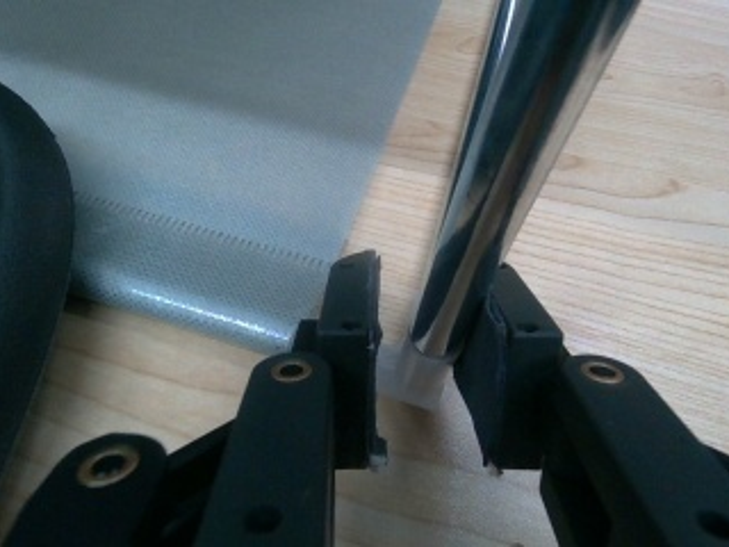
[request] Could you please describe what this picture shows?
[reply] A black two-jawed gripper is positioned around the lower end of a shiny metal tube with a translucent tip, beside a grey mesh sheet with a stitched hem on a light wood-grain surface.
[request] How far does the camera sit from the spot at (285,23)? In centimetres, please. A rough figure will do.
[reply] 20 cm
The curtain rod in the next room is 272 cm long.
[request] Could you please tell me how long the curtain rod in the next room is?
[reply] 272 cm
[request] What's the z-distance of the spot at (705,208) from the camera? In centimetres, please. A rough figure will do.
[reply] 16 cm
[request] Farther one, the spot at (716,286) or the spot at (28,313)?
[reply] the spot at (716,286)
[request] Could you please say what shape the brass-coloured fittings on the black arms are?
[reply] Round, like rings
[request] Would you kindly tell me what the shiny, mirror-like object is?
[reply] A chrome metal tube
[request] What's the camera depth reading for the rack leg at (502,174)? In centimetres, please. A rough figure will do.
[reply] 6 cm
